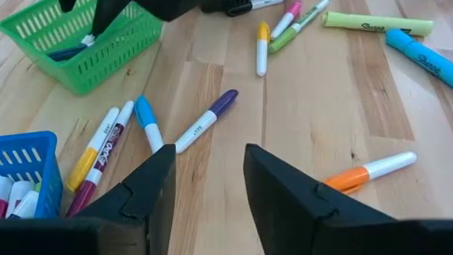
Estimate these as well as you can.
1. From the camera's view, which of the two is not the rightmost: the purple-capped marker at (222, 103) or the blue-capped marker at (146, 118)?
the blue-capped marker
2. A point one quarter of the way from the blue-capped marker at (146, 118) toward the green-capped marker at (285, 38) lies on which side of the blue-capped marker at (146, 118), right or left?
right
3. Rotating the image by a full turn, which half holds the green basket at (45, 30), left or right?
left
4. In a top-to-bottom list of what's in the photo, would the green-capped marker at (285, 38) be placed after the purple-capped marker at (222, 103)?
no
